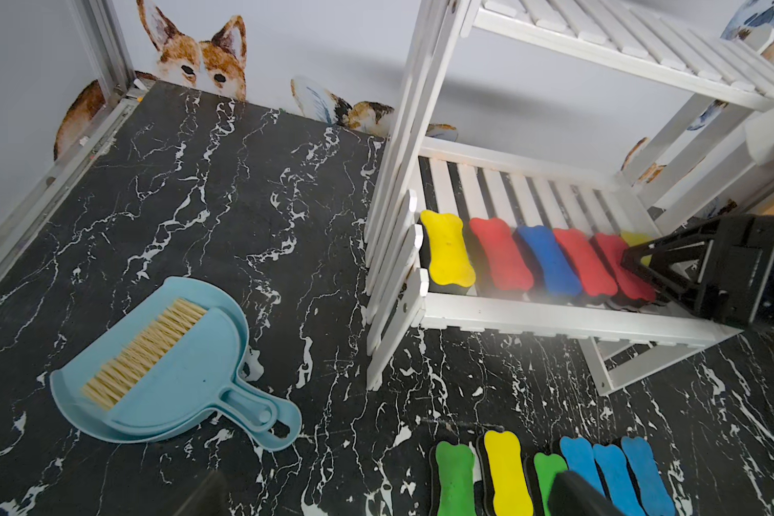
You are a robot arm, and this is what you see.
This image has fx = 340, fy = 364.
[request] Distance, please: fingertips to the light blue dustpan. Use a full sentence.
[reply] The straight-line distance between the gripper tips and the light blue dustpan is 26.1 cm.
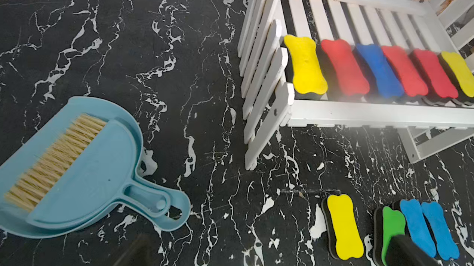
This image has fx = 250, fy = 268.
[request] Distance, please: fingertips to the light blue dustpan. Use a full sentence.
[reply] The straight-line distance between the gripper tips and the light blue dustpan is 25.3 cm.
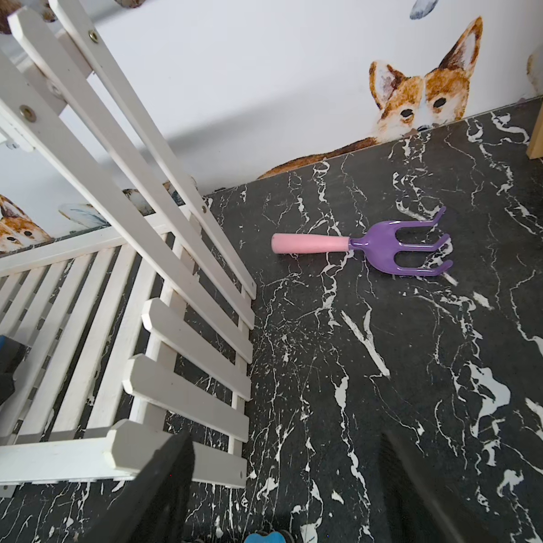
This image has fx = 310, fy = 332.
[request] Distance, please: fingertips to the purple-and-pink toy fork. Use a full sentence.
[reply] The straight-line distance between the gripper tips and the purple-and-pink toy fork is 29.9 cm.
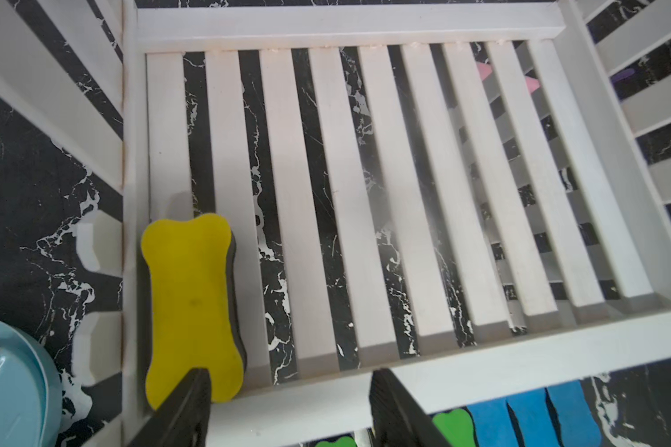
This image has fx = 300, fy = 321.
[request] Distance, please: fingertips to the yellow eraser at pixel (187, 250). Use a full sentence.
[reply] The straight-line distance between the gripper tips and the yellow eraser at pixel (187, 250) is 6.5 cm.
